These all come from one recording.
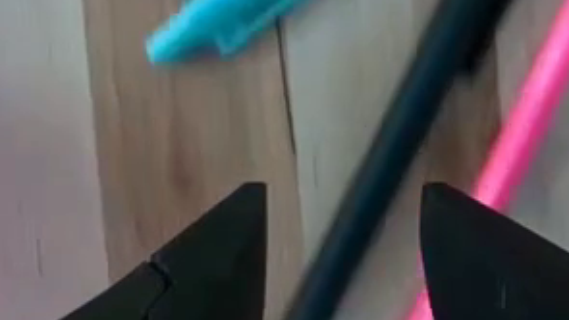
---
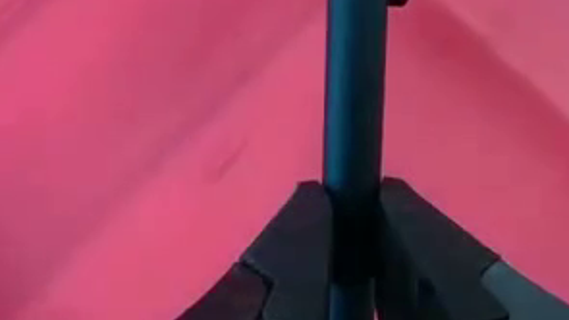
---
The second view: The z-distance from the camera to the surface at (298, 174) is 19 cm.
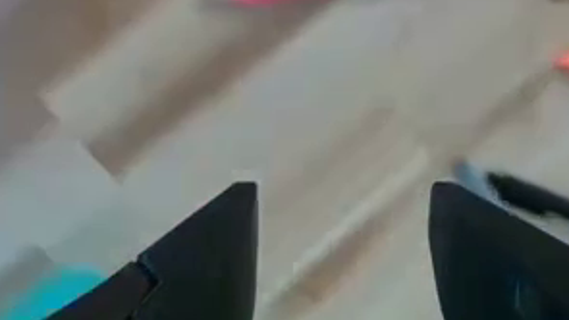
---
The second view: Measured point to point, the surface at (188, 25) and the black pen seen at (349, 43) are 11 cm apart.
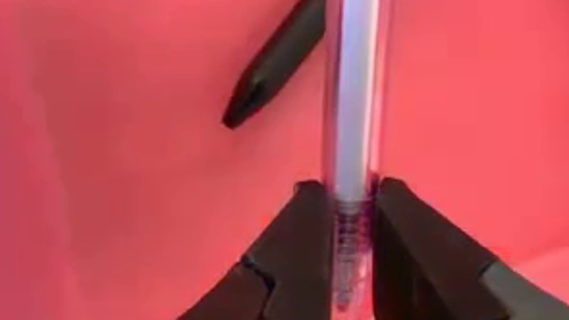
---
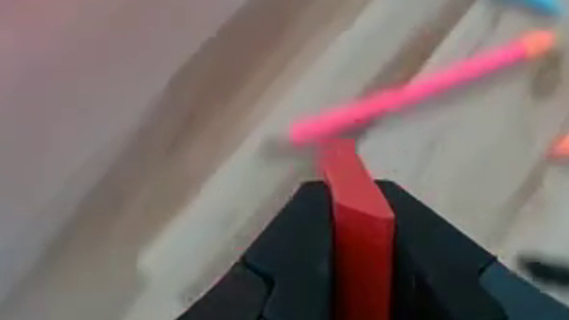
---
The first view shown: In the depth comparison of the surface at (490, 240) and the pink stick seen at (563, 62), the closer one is the surface at (490, 240).
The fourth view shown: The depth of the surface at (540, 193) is 20 cm.
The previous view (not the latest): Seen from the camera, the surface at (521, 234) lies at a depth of 20 cm.
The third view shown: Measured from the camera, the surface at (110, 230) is 26 cm away.
